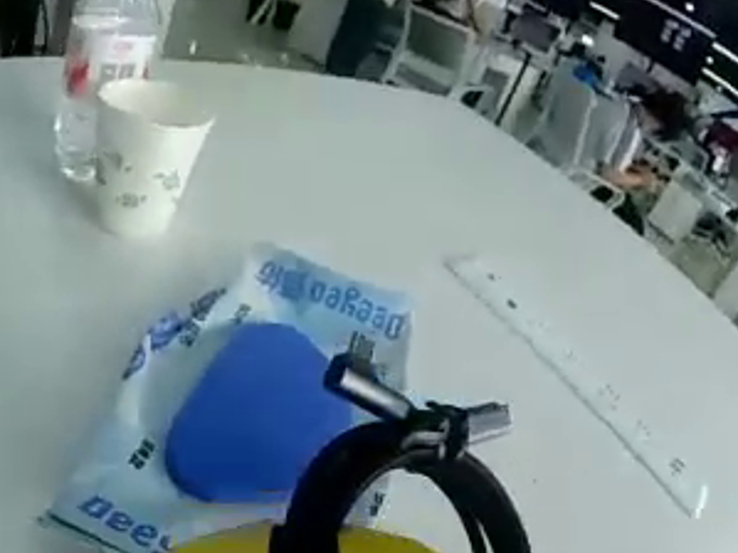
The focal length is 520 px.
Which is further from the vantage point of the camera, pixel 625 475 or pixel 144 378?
pixel 625 475

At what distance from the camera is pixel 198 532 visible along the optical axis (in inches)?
6.62

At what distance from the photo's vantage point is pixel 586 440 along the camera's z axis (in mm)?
329

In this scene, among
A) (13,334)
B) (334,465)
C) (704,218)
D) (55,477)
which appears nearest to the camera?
(334,465)

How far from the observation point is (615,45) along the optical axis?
8.958ft

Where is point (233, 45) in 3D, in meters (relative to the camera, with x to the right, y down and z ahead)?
(-1.032, -1.857, 3.780)

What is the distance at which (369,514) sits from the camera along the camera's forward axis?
0.653 feet

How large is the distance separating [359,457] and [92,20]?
30.0 centimetres

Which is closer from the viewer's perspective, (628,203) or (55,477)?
(55,477)

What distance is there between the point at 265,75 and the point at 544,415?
1.923ft

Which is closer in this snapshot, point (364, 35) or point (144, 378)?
point (144, 378)

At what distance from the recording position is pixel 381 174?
21.50 inches

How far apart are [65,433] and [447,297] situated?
0.29m

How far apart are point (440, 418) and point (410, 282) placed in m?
0.26

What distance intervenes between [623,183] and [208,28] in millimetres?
3550

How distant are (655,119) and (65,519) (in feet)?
8.54

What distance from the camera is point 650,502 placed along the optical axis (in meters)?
0.30

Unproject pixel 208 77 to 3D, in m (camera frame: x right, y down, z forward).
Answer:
(-0.195, -0.253, 0.601)

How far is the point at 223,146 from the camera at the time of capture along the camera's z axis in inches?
17.85

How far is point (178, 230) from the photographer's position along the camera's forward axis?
12.93 inches

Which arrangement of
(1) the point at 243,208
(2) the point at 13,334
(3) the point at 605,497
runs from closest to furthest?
1. (2) the point at 13,334
2. (3) the point at 605,497
3. (1) the point at 243,208

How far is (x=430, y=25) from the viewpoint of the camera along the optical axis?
8.980 ft

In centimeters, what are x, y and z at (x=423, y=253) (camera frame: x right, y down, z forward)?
(4.6, -2.0, 44.0)
